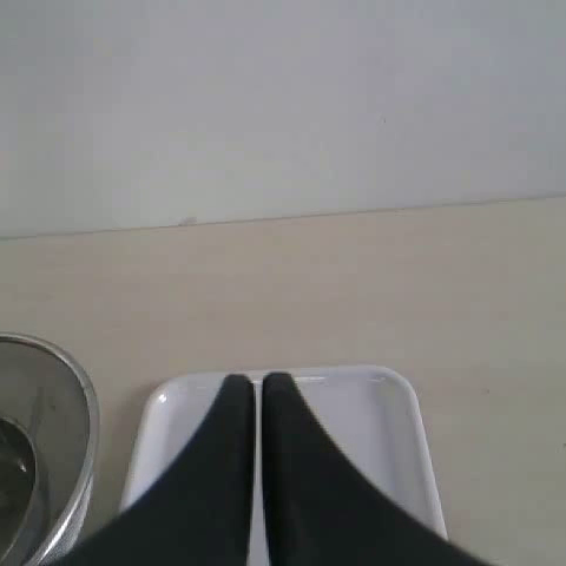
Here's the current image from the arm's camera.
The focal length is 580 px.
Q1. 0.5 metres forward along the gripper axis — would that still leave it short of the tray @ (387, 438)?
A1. nope

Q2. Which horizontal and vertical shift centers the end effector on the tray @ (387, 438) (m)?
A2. right by 0.091 metres; down by 0.187 metres

